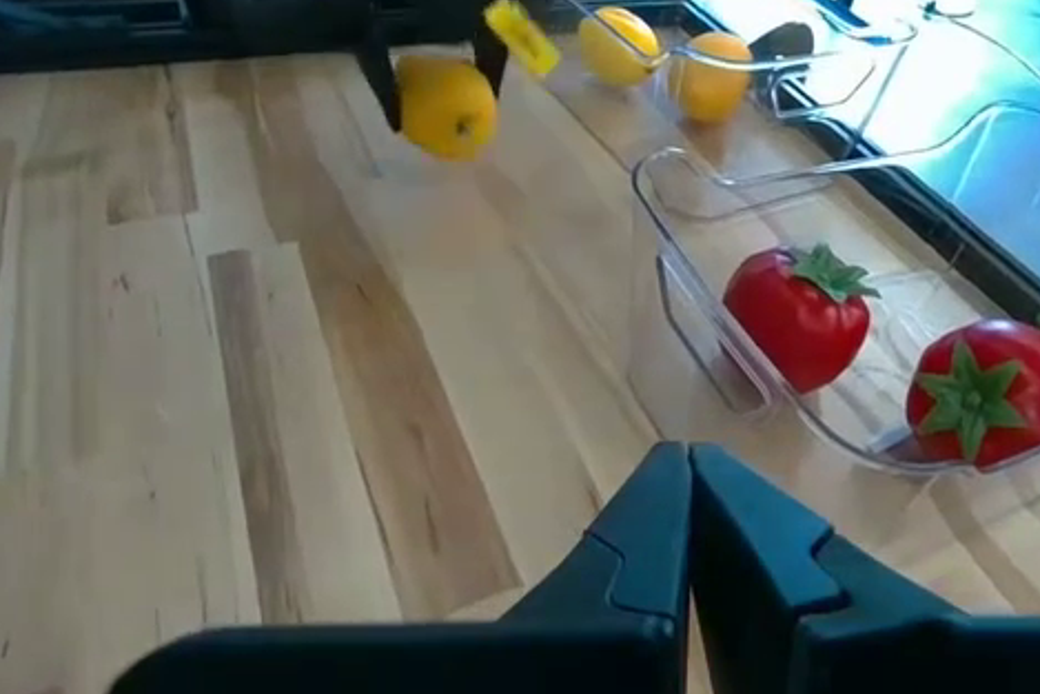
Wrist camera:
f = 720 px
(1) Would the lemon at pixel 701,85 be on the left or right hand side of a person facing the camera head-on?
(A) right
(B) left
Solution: (B)
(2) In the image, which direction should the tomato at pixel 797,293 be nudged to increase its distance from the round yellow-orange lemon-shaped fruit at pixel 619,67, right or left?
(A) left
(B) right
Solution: (B)
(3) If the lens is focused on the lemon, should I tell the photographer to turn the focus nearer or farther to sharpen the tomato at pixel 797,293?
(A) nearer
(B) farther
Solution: (A)
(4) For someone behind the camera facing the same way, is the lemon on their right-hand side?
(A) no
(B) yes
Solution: (B)
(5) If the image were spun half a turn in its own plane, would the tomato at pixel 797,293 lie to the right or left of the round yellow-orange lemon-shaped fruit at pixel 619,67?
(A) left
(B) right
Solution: (A)
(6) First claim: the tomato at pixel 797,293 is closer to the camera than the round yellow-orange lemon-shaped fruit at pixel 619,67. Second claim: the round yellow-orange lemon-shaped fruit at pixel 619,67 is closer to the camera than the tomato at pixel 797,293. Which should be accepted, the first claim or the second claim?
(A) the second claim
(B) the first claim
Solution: (B)
